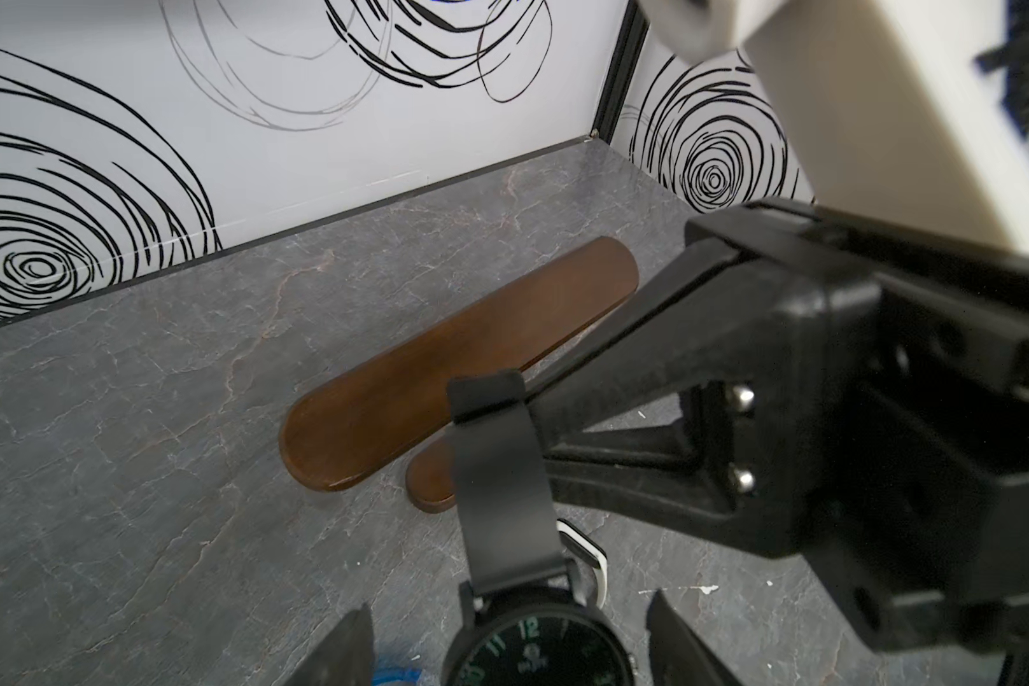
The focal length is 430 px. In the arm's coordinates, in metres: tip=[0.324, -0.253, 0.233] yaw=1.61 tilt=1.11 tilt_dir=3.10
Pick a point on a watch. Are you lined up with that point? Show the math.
Watch: at (538, 676)
Spot straight below the gripper: (507, 627)
Error right in the picture ≈ 0.005 m
Error up in the picture ≈ -0.010 m
Picture right, in the arm's axes = (cos(yaw), sin(yaw)) = (cos(1.61), sin(1.61)) = (-0.039, 0.999)
Picture up, in the arm's axes = (-sin(yaw), cos(yaw)) = (-0.999, -0.039)
Move = error right × picture right + error up × picture up = 0.005 × (-0.039, 0.999) + (-0.010) × (-0.999, -0.039) = (0.010, 0.005) m
Target = tip + move = (0.324, -0.253) + (0.010, 0.005) = (0.334, -0.248) m
Length of the move = √(0.010² + 0.005²) = 0.011 m
Lined up (within 0.02 m)? 0.011 < 0.02, so yes
